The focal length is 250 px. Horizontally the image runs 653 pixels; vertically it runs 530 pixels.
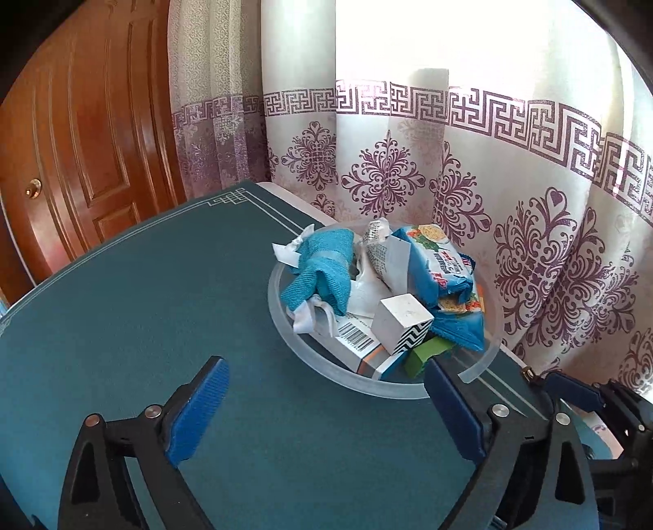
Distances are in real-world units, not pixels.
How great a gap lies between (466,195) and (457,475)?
10.53 inches

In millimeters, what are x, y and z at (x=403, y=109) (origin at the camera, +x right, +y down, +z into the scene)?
(103, -245, 272)

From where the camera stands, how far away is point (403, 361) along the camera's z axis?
190 millimetres

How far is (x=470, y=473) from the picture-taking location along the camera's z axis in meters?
0.124

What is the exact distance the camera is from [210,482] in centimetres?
12.2

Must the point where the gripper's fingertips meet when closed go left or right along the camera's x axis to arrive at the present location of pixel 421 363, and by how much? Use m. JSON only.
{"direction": "right", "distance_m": 0.069}

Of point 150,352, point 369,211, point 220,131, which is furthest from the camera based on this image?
point 220,131

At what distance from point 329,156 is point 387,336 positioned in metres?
0.409

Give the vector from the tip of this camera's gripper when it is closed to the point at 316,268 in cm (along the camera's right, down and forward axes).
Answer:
(-0.8, -4.7, 4.0)

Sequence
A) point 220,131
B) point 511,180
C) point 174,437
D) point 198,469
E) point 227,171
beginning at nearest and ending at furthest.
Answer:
point 174,437 < point 198,469 < point 511,180 < point 220,131 < point 227,171

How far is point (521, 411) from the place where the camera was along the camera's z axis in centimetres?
15.3

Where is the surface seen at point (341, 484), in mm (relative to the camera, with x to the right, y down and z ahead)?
(9, 132, 129)

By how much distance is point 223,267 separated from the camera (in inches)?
11.49

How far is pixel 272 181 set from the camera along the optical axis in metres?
0.546

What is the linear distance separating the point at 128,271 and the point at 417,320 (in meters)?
0.379

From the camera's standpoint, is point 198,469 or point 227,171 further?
point 227,171

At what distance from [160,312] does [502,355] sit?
364 millimetres

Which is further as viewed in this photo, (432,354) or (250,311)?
(250,311)

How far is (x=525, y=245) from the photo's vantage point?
16.7 centimetres

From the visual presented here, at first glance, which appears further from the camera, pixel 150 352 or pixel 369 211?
pixel 369 211

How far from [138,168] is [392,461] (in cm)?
104.6

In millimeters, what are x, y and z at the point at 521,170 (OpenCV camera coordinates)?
(172, -104, 156)

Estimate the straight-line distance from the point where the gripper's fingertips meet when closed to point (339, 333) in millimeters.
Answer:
53

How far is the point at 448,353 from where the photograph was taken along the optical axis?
0.589ft

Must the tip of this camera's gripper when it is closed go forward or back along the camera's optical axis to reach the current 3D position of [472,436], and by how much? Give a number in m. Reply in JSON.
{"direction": "back", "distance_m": 0.069}

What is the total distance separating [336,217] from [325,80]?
274mm

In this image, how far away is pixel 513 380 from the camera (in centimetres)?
17.7
